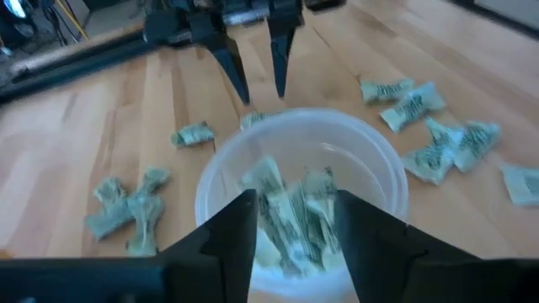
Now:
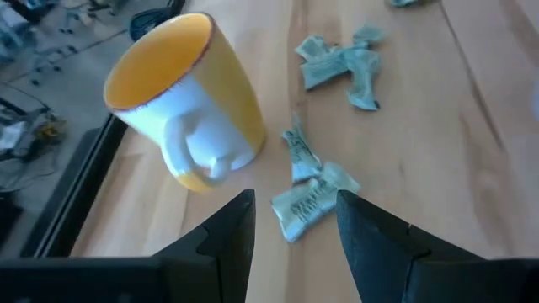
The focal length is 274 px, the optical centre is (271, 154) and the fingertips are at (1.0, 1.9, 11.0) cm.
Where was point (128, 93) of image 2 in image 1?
out of view
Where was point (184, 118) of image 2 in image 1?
out of view
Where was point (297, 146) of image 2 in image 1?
out of view
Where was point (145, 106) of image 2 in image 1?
out of view
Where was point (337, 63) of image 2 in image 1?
[121, 212]
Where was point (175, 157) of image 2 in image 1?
out of view
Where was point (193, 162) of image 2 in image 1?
out of view
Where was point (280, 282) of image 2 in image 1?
out of view
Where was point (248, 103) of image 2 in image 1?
out of view
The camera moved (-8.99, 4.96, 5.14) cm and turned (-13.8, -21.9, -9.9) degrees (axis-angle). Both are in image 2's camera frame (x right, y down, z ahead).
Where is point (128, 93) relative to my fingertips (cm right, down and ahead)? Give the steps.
Match in image 1: out of view, so can't triangulate
Depth ≈ 18.0 cm
Right of the camera = (x - centre x) × depth / focal length = (128 - 271) × 18.0 / 274 = -9.4 cm
Down from the camera = (y - centre y) × depth / focal length = (93 - 154) × 18.0 / 274 = -4.0 cm
Offset = (right, down, depth) - fingertips = (-9.4, -4.0, 18.0) - (1.0, 1.9, 11.0) = (-10.4, -5.9, 7.0) cm
Would the fingertips close on that exact spot? no
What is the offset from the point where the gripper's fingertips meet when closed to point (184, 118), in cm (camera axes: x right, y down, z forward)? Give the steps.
Match in image 1: out of view, so can't triangulate
Depth ≈ 15.8 cm
Right of the camera = (x - centre x) × depth / focal length = (184 - 271) × 15.8 / 274 = -5.0 cm
Down from the camera = (y - centre y) × depth / focal length = (118 - 154) × 15.8 / 274 = -2.1 cm
Offset = (right, down, depth) - fingertips = (-5.0, -2.1, 15.8) - (1.0, 1.9, 11.0) = (-6.0, -4.0, 4.8) cm
Would the fingertips close on that exact spot? no
